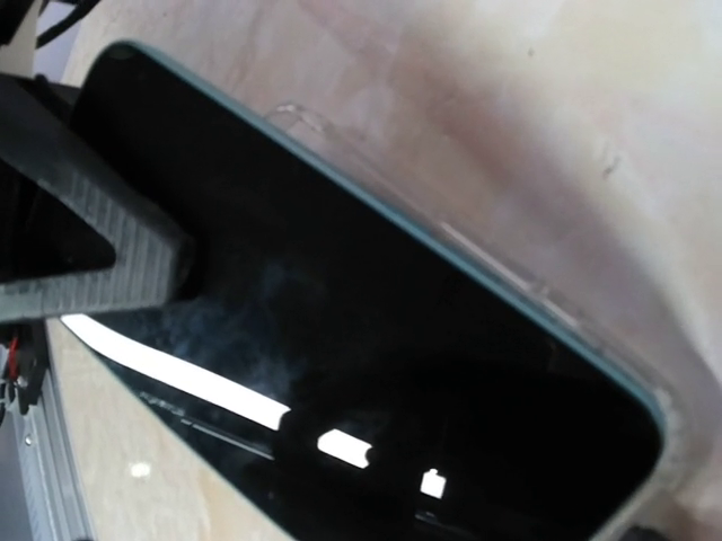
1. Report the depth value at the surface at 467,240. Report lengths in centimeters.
Roughly 13.5cm
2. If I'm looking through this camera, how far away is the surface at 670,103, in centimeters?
Roughly 10.1cm
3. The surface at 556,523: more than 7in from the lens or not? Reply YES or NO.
NO
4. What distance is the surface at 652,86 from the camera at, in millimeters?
Roughly 104mm
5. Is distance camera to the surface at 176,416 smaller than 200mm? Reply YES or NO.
YES
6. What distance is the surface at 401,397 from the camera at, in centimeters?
Roughly 10.3cm
